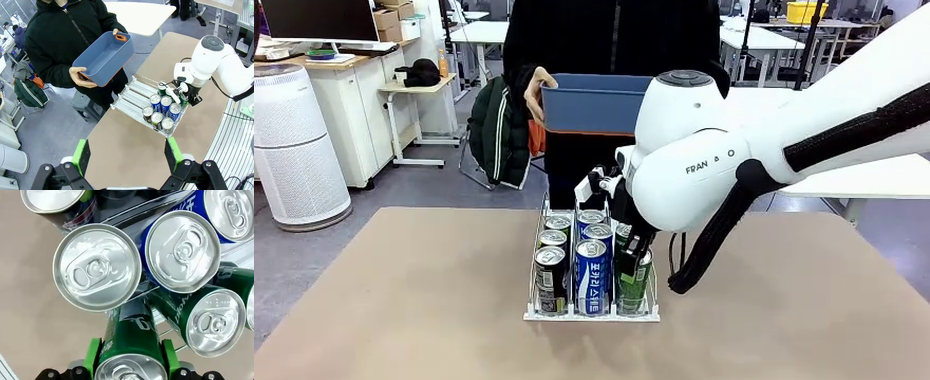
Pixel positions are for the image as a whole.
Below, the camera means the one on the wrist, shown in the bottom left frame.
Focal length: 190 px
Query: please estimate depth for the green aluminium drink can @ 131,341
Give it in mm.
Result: It's 113 mm away.
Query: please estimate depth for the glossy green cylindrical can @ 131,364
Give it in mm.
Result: It's 103 mm away.
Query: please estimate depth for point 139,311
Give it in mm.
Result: It's 161 mm away.
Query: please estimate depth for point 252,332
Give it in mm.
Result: It's 287 mm away.
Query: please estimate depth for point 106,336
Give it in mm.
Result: It's 142 mm away.
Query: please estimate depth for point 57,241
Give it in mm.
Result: It's 235 mm away.
